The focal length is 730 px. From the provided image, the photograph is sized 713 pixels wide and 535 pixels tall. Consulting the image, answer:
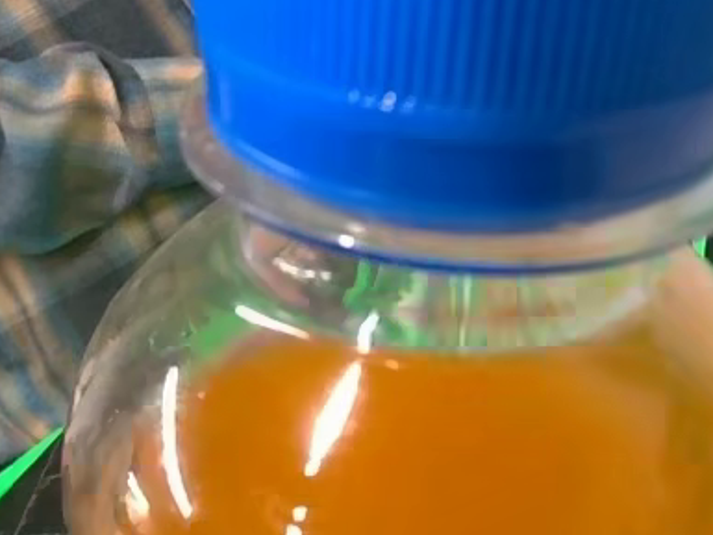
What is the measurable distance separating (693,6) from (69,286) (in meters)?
0.465

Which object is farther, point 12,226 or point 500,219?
point 12,226

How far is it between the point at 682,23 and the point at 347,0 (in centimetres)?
1.9

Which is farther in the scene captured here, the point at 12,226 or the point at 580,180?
the point at 12,226

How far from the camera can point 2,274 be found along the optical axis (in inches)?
17.95

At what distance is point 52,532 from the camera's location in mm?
63

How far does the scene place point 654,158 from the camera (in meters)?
0.049

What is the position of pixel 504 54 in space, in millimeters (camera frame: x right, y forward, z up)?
(8, 43, 12)

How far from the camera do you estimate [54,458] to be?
0.072 m

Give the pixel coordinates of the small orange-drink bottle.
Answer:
(456, 502)

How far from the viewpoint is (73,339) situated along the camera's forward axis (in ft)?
1.564

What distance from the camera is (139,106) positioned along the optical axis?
421 millimetres

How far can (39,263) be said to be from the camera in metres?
0.451

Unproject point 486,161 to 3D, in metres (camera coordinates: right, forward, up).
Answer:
(0.008, 0.047, 0.006)

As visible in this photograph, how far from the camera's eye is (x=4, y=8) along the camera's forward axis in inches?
17.02
